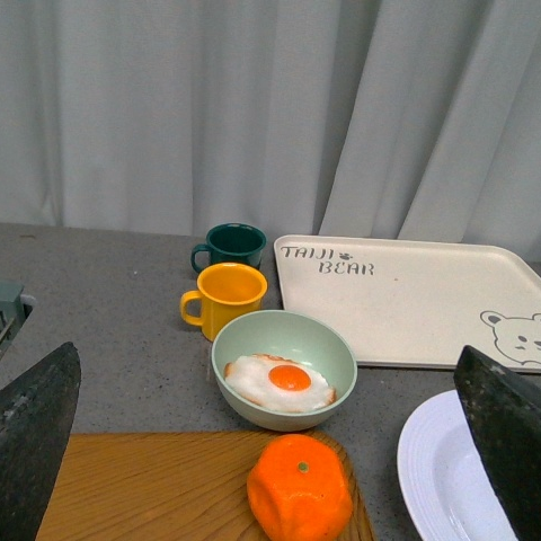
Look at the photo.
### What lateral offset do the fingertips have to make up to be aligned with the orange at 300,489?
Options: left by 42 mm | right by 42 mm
right by 42 mm

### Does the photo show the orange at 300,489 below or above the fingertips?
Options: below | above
below

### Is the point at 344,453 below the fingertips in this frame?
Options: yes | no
yes

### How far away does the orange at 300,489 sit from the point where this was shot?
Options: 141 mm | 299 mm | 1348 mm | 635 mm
299 mm

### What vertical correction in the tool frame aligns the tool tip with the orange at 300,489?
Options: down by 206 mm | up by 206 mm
down by 206 mm

